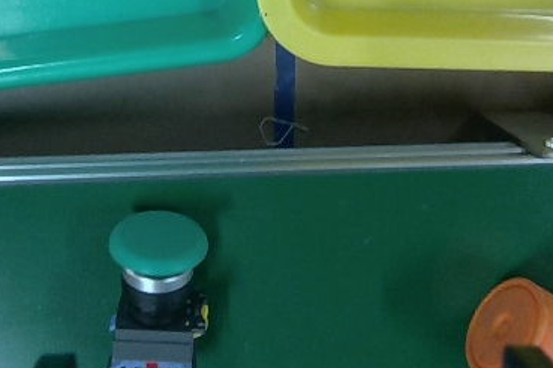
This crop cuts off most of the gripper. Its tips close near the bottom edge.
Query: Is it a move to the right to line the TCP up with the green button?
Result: No.
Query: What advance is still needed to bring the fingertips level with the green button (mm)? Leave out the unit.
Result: 116
